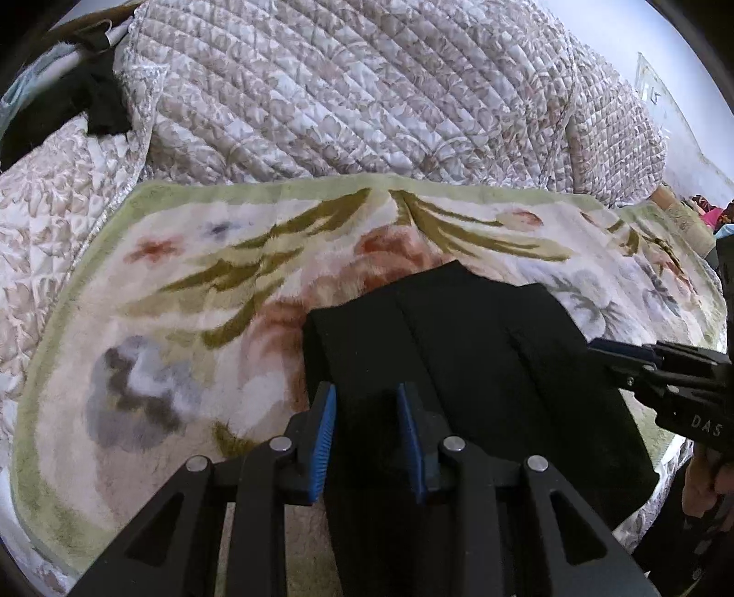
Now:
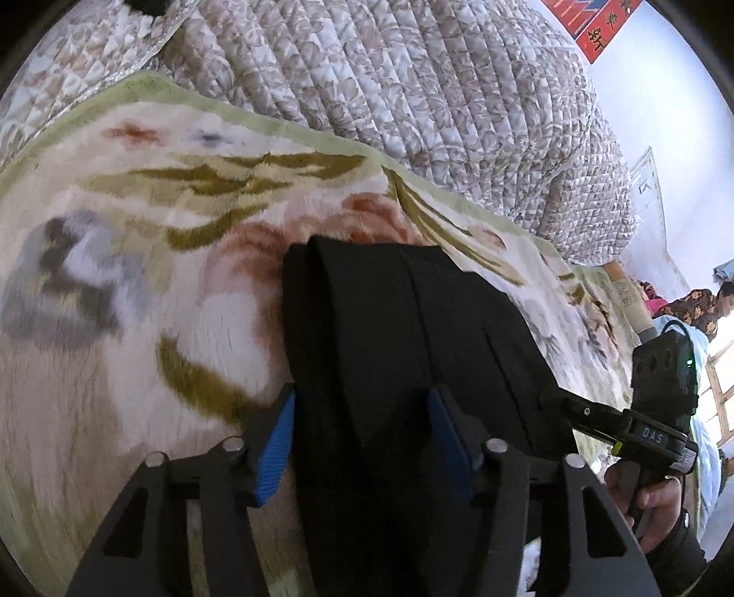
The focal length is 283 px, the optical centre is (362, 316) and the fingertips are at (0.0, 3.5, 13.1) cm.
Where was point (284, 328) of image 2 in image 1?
[310, 394]
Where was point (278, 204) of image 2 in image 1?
[293, 274]
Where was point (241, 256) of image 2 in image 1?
[269, 336]
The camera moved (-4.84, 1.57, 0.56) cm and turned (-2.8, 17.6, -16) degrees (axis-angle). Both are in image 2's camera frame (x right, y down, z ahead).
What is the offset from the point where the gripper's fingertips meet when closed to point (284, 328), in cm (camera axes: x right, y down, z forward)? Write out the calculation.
In image 1: (310, 394)
Lens distortion: small
Without the rotation = (310, 394) rotated by (2.8, -17.6, 16) degrees = (193, 356)
Shift in x = 193 − 284 = -91 px
Pixels from centre = 193 − 362 = -169 px
Depth = (focal length × move right − pixels from centre × move ahead) / shift = (283 × (-4.84) − (-169) × 0.56) / (-91) = (-1369.72 − (-94.64)) / (-91) = -1275.08 / (-91) = 14.0 cm
Right of the camera = (x − centre x) × depth / focal length = (284 − 362) × 14.0 / 283 = -3.9 cm
Down from the camera = (y − centre y) × depth / focal length = (328 − 316) × 14.0 / 283 = 0.6 cm
From the fingertips = (right, down, depth) − fingertips = (-3.9, 0.6, 14.0) − (0.0, 3.5, 13.1) = (-3.9, -2.9, 0.9) cm
Between the fingers? no
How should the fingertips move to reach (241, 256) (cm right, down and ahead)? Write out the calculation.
In image 1: (269, 336)
Lens distortion: small
Without the rotation = (269, 336) rotated by (2.8, -17.6, 16) degrees = (159, 280)
Shift in x = 159 − 241 = -82 px
Pixels from centre = 159 − 362 = -203 px
Depth = (focal length × move right − pixels from centre × move ahead) / shift = (283 × (-4.84) − (-203) × 0.56) / (-82) = (-1369.72 − (-113.68)) / (-82) = -1256.04 / (-82) = 15.3 cm
Right of the camera ≈ -7.2 cm
Down from the camera ≈ -3.5 cm
From the fingertips = (right, down, depth) − fingertips = (-7.2, -3.5, 15.3) − (0.0, 3.5, 13.1) = (-7.2, -7.0, 2.2) cm
Between the fingers? no
